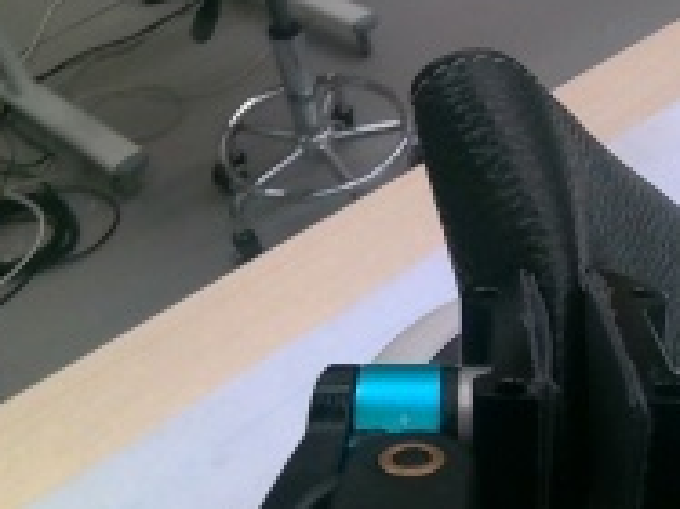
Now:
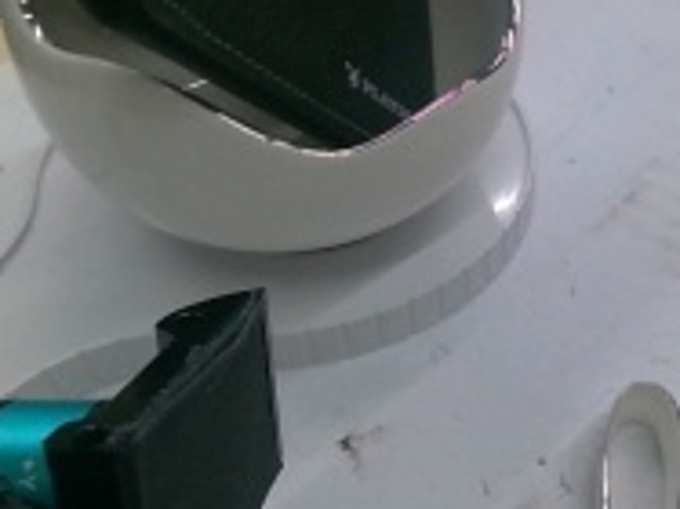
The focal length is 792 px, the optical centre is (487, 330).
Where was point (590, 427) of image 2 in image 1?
out of view
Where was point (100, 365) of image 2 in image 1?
out of view
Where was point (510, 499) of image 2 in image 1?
out of view
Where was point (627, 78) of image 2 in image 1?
out of view
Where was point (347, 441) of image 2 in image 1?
out of view
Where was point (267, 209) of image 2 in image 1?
out of view
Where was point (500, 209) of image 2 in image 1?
out of view
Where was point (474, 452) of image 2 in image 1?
out of view
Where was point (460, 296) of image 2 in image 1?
out of view
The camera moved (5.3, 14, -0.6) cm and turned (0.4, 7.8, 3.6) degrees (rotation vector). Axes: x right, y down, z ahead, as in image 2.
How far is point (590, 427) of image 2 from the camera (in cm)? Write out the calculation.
Same point in image 1: out of view, so can't triangulate
Estimated depth ≈ 21.7 cm
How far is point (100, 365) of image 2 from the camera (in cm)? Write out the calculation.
Same point in image 1: out of view, so can't triangulate
Estimated depth ≈ 21.7 cm
